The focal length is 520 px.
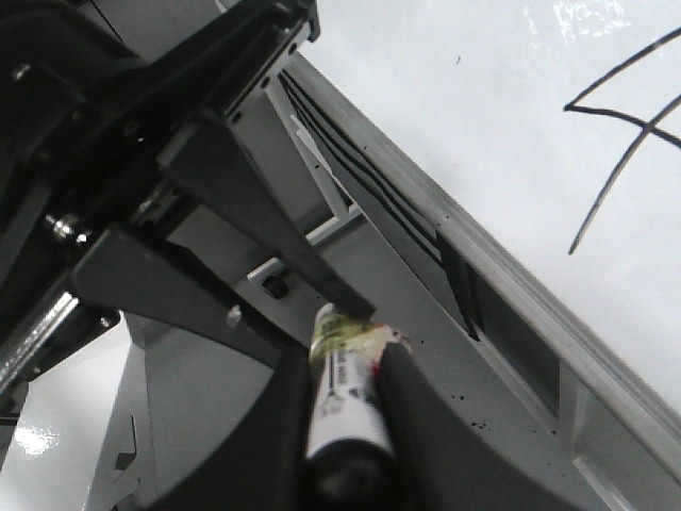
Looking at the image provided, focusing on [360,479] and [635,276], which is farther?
[635,276]

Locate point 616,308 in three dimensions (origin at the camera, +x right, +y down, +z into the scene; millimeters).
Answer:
(111, 26, 215)

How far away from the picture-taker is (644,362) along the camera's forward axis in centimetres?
20.8

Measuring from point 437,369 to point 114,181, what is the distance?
1.065 meters

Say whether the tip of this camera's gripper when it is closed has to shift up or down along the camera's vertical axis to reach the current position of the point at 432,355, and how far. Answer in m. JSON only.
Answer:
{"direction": "down", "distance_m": 0.214}

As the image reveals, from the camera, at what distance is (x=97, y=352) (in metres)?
0.463

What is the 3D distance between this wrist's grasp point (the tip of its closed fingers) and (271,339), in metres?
0.054

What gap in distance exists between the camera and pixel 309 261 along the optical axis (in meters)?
0.142

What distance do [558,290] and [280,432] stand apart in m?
0.191

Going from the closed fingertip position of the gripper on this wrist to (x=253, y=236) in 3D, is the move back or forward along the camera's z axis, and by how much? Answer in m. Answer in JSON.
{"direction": "forward", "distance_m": 0.026}

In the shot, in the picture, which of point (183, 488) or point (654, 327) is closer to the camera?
point (183, 488)

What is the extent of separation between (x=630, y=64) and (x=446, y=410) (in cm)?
18.0

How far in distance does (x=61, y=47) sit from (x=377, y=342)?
111 mm

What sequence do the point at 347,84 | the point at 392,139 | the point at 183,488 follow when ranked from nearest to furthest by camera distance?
the point at 183,488 → the point at 392,139 → the point at 347,84

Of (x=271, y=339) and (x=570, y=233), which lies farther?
(x=570, y=233)

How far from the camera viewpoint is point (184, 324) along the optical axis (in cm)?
15.8

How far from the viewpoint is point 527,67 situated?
0.243 metres

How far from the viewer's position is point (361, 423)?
0.082 meters

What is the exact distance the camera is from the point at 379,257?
52.58 inches

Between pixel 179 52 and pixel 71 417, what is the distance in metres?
0.410

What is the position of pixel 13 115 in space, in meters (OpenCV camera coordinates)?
(-0.083, -0.032, 0.132)

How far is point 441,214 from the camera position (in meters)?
0.293

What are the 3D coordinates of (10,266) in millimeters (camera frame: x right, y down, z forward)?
(-91, 6, 144)

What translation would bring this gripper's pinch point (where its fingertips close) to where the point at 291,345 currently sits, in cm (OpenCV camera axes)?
(-1.8, 0.1, 5.1)

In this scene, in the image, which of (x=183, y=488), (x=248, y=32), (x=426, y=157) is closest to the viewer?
(x=183, y=488)

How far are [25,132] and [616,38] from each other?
0.210 metres

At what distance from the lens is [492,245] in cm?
26.7
